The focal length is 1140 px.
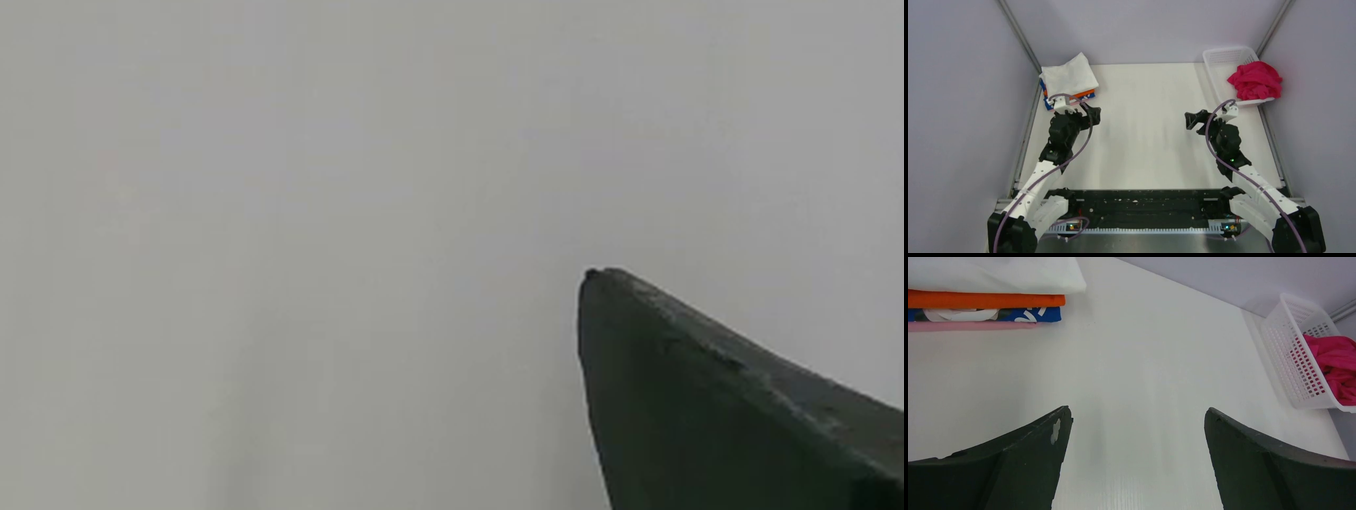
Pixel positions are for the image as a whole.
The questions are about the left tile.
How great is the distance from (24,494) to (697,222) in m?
0.226

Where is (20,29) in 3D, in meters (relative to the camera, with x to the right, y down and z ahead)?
(-0.186, -0.096, 0.461)

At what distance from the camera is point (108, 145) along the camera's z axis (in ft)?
1.358

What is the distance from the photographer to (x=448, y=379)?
1.085ft

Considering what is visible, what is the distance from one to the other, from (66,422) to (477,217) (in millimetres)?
151

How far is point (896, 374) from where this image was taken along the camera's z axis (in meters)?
0.294

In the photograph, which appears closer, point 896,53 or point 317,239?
point 896,53

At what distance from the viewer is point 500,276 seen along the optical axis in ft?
1.112

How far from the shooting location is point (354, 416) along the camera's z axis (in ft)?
1.102

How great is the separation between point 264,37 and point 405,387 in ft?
0.492

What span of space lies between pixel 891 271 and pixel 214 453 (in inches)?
7.62

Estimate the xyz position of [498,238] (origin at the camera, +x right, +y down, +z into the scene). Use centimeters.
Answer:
(1.2, -0.6, 34.4)

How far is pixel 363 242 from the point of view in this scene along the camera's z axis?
1.176 feet

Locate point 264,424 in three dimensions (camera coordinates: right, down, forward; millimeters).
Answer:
(-58, 51, 344)

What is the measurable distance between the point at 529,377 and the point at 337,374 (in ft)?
0.190

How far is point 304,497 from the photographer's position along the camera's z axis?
1.084 ft

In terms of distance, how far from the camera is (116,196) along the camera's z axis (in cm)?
40.3

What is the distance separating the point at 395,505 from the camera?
1.052 ft

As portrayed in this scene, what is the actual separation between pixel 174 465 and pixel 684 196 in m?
0.171
